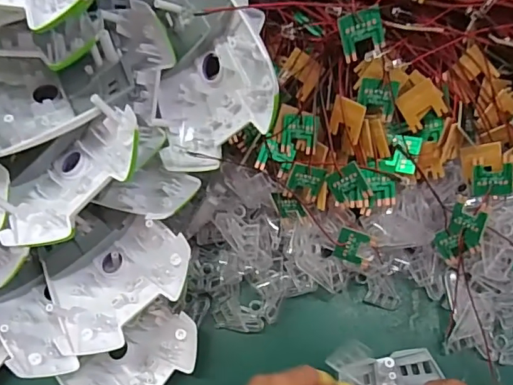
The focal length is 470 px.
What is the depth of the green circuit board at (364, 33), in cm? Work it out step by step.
Endpoints: (344, 14), (356, 60)
Physical span ≈ 2.7 cm
Span in pixels = √((356 − 344)² + (60 − 14)²) = 48 px
Depth = focal length × physical span / span in pixels = 470 × 2.7 / 48 = 26.4 cm
